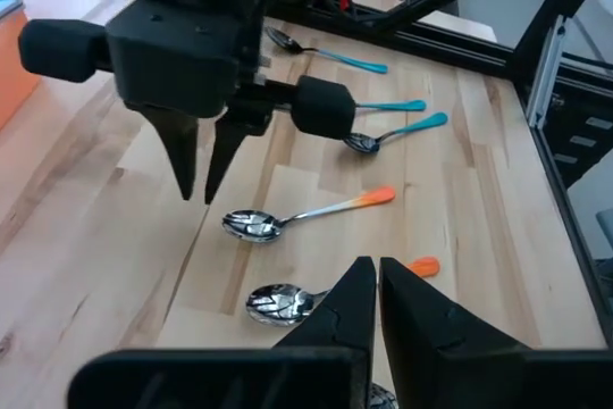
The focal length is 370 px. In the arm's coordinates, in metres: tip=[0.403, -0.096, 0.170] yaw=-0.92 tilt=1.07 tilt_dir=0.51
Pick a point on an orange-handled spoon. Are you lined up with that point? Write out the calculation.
Orange-handled spoon: pixel (253, 226)
Going straight down, the gripper lands at: (294, 404)
Gap right in the picture: about -0.046 m
Gap up in the picture: about 0.120 m
Picture right, in the arm's axes = (cos(yaw), sin(yaw)) = (cos(-0.92), sin(-0.92)) = (0.606, -0.796)
Picture up, in the arm's axes = (-sin(yaw), cos(yaw)) = (0.796, 0.606)
Move = gap right * picture right + gap up * picture up = -0.046 * (0.606, -0.796) + 0.120 * (0.796, 0.606) = (0.068, 0.109) m
Target = tip + move = (0.403, -0.096) + (0.068, 0.109) = (0.471, 0.013) m
Distance to move = sqrt(0.068^2 + 0.109^2) = 0.128 m
Lined up (within 0.02 m)? 0.128 >= 0.02, so no
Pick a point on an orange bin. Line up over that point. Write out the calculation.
Orange bin: pixel (6, 83)
Going straight down, the gripper lands at: (294, 404)
Gap right in the picture: about -0.272 m
Gap up in the picture: about 0.224 m
Picture right, in the arm's axes = (cos(yaw), sin(yaw)) = (cos(-0.92), sin(-0.92)) = (0.606, -0.796)
Picture up, in the arm's axes = (-sin(yaw), cos(yaw)) = (0.796, 0.606)
Move = gap right * picture right + gap up * picture up = -0.272 * (0.606, -0.796) + 0.224 * (0.796, 0.606) = (0.013, 0.352) m
Target = tip + move = (0.403, -0.096) + (0.013, 0.352) = (0.416, 0.256) m
Distance to move = sqrt(0.013^2 + 0.352^2) = 0.352 m
Lined up before the move (within 0.02 m)? 0.352 >= 0.02, so no
